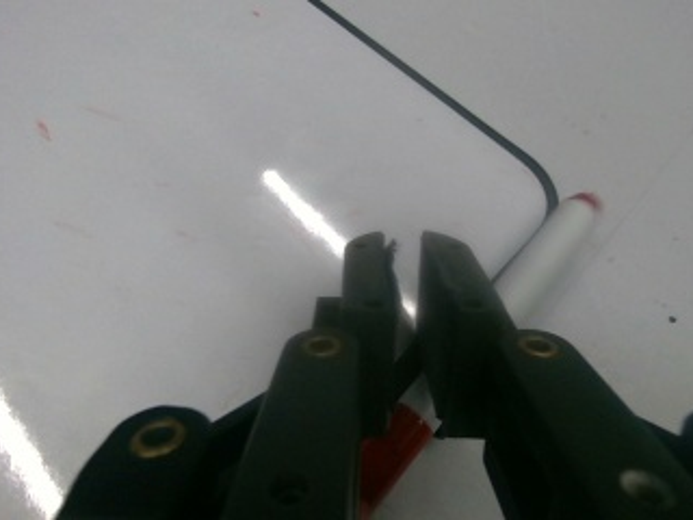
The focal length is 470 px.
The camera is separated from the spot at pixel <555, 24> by 17.7cm.
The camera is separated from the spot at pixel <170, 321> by 11.0cm.
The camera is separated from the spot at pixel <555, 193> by 13.6cm.
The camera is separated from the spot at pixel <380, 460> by 8.5cm.
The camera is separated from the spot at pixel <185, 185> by 12.7cm.
